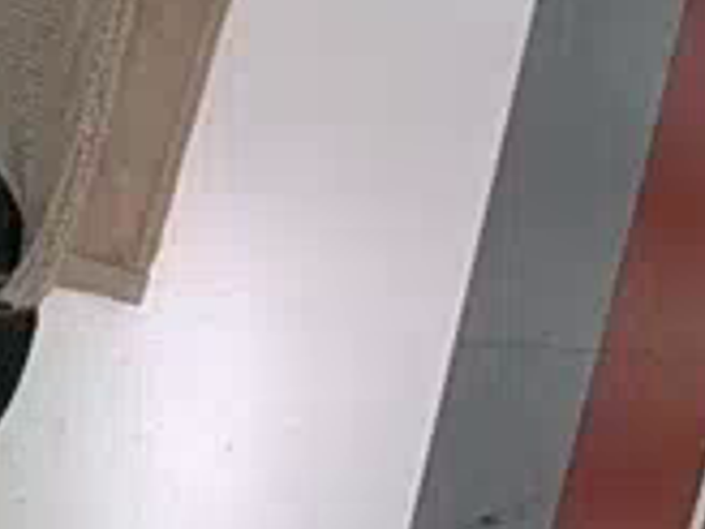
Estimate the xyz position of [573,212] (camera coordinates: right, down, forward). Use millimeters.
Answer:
(491, -113, 2082)

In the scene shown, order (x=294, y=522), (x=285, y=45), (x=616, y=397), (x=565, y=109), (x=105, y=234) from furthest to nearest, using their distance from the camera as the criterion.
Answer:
(x=616, y=397) → (x=565, y=109) → (x=294, y=522) → (x=285, y=45) → (x=105, y=234)

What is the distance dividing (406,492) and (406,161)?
0.210 metres

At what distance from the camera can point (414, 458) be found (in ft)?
1.908

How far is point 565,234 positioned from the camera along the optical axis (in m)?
2.085

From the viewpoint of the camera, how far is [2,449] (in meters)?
0.391

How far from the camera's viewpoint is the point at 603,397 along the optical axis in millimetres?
2369

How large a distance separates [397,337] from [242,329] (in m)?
0.114

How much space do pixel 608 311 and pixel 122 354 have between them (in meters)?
2.010

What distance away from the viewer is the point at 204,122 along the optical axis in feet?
1.402

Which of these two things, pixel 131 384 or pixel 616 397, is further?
pixel 616 397

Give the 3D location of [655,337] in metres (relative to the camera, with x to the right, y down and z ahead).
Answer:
(0.810, 0.197, 2.493)

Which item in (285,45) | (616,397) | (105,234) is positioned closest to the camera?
(105,234)

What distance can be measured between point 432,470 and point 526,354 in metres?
0.352

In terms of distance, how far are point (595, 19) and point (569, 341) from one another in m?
0.731

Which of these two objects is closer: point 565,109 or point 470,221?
point 470,221

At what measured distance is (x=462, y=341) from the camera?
6.246 ft

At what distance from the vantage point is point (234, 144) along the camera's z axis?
441 mm

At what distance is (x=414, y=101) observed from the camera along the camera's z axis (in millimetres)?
517

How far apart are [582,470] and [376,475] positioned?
195.4cm

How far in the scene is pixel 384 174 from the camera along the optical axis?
0.512 m

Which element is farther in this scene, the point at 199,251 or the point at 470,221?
the point at 470,221

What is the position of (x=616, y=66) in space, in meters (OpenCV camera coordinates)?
(0.583, -0.435, 2.072)
